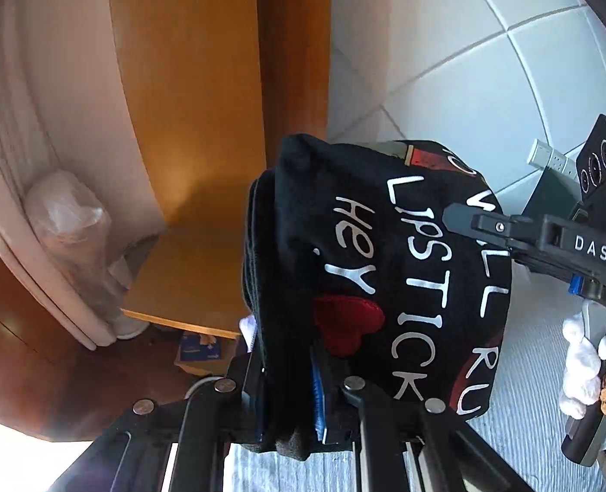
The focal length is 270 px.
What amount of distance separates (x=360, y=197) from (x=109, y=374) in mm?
1316

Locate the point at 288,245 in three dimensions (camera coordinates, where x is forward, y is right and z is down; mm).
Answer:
(113, -6, 0)

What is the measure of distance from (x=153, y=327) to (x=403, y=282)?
126.0 centimetres

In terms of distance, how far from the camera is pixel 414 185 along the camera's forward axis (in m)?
0.146

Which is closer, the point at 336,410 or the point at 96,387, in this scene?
the point at 336,410

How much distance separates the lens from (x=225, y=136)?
0.517 metres

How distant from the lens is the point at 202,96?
1.493 feet

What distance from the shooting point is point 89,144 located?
611 millimetres

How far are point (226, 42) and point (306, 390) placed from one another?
536 millimetres

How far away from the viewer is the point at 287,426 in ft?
0.269

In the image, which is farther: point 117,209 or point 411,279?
point 117,209

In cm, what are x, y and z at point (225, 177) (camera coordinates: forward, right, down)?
(58.2, -17.6, -15.9)

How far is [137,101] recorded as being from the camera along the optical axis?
44.1 cm

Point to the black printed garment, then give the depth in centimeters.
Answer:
(376,274), 12.2 centimeters

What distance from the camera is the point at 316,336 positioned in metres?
0.102

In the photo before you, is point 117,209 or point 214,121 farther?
point 117,209

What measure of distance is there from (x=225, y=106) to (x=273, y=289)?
495 millimetres

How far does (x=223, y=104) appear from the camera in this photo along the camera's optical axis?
0.469 m
